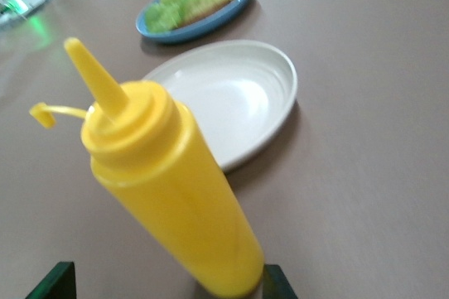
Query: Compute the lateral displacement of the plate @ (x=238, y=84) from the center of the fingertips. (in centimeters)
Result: Right: 6.1 centimeters
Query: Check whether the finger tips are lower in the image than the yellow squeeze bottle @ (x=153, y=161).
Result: Yes
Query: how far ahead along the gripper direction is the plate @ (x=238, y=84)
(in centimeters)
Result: 19.9 centimeters
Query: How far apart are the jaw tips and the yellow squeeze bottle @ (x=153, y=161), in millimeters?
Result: 75 millimeters
